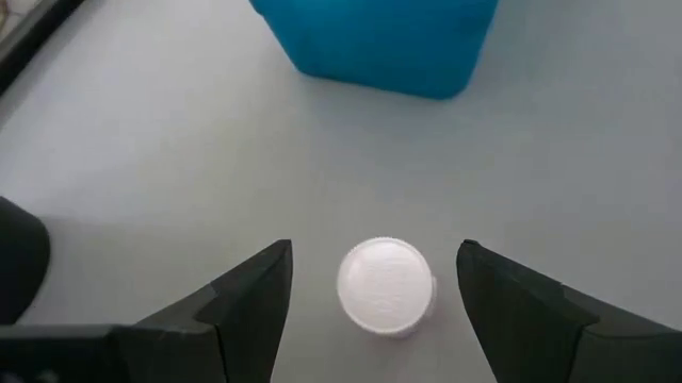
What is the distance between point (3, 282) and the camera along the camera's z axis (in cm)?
16.1

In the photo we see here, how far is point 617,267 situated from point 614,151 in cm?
5.5

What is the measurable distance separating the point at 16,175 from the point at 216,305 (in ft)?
0.798

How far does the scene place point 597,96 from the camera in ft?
0.554

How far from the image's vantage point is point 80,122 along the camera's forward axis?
0.750ft

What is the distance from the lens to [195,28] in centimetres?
24.9

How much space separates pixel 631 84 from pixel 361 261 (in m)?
0.172

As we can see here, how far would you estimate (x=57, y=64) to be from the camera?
262 mm

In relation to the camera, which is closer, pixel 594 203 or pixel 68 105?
pixel 594 203

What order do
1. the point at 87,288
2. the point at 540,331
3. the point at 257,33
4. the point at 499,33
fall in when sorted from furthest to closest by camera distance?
the point at 257,33, the point at 499,33, the point at 87,288, the point at 540,331

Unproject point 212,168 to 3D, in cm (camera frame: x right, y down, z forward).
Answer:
(-7.3, -1.5, 19.2)

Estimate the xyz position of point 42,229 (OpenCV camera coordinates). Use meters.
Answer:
(-0.168, 0.019, 0.190)

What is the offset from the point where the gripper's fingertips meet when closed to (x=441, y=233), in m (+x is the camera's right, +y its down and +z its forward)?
(0.033, -0.002, 0.044)

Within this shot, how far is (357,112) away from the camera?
19.1 cm

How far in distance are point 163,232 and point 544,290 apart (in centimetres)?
17.4

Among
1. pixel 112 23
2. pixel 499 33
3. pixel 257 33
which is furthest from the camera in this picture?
pixel 112 23

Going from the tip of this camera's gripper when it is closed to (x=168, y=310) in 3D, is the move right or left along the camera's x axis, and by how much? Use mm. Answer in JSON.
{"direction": "left", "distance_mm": 43}

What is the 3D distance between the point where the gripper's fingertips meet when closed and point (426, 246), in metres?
0.051

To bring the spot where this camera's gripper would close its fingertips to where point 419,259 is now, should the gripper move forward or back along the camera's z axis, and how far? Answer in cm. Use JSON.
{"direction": "back", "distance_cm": 1.9}

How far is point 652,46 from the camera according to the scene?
175mm

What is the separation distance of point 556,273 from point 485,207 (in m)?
0.038

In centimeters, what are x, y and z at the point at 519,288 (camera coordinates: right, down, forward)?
(3.8, 2.0, 7.4)

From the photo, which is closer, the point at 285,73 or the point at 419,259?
the point at 419,259

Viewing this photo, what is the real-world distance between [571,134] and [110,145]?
0.855ft

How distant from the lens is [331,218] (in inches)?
6.52

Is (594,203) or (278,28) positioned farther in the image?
(278,28)

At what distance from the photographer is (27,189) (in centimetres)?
21.1
